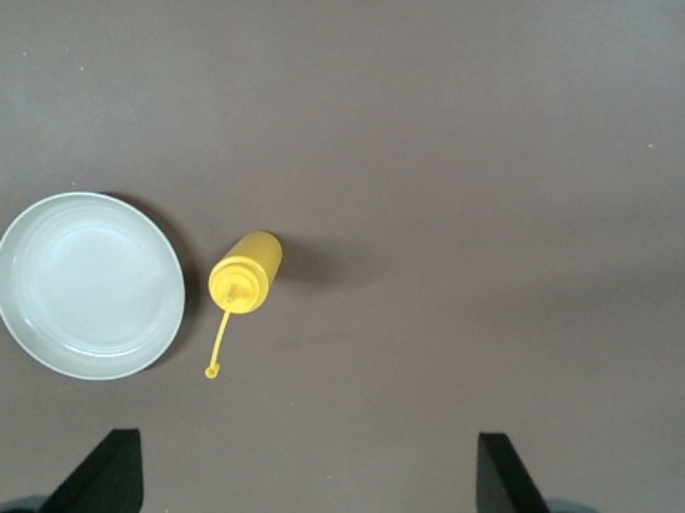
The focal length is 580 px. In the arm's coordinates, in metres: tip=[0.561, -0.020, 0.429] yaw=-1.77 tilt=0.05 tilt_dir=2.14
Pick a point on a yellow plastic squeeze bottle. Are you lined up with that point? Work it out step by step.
Yellow plastic squeeze bottle: at (240, 277)
Where the gripper would land: (352, 231)
Error right in the image ≈ -0.084 m
Error up in the image ≈ -0.014 m
Image right, in the arm's axes = (cos(yaw), sin(yaw)) = (cos(-1.77), sin(-1.77)) = (-0.198, -0.980)
Image up, in the arm's axes = (-sin(yaw), cos(yaw)) = (0.980, -0.198)
Move = error right × image right + error up × image up = -0.084 × (-0.198, -0.980) + (-0.014) × (0.980, -0.198) = (0.003, 0.085) m
Target = tip + move = (0.561, -0.020) + (0.003, 0.085) = (0.564, 0.065) m
Length of the move = √(0.003² + 0.085²) = 0.085 m
Lined up (within 0.02 m)? 0.085 ≥ 0.02, so no
